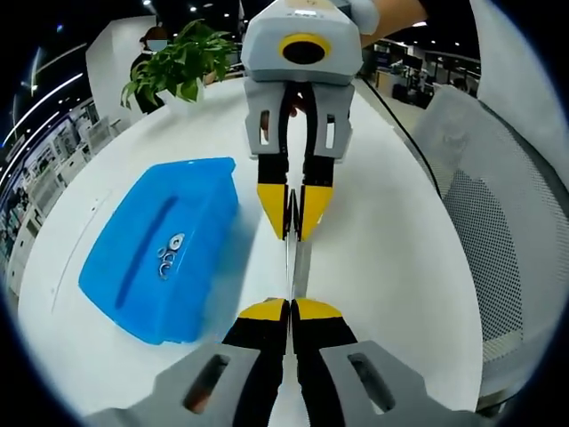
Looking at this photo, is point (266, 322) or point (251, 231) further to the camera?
point (251, 231)

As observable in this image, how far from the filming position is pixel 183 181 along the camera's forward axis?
7.58 inches

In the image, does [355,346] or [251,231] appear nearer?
[355,346]

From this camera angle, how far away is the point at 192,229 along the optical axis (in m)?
0.12

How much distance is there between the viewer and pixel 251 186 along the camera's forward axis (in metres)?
0.22

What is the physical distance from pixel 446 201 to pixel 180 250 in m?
0.41

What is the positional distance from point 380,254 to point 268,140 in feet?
0.45

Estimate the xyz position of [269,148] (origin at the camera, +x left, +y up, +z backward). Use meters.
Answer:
(0.014, 0.048, -0.131)

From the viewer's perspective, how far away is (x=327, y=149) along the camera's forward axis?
129 millimetres

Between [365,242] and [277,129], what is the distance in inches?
4.85

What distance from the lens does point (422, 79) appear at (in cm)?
313.2

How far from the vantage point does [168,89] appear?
0.37 meters

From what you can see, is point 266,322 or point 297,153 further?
point 297,153

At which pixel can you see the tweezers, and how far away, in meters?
(293, 268), 0.150 meters

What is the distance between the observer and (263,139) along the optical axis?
5.33 inches

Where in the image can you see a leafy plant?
[179, 67]

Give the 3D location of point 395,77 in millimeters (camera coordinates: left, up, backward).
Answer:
(-2924, 3728, -3494)

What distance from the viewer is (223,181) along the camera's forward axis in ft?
0.52

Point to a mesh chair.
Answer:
(507, 250)

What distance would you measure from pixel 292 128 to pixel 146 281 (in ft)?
1.14
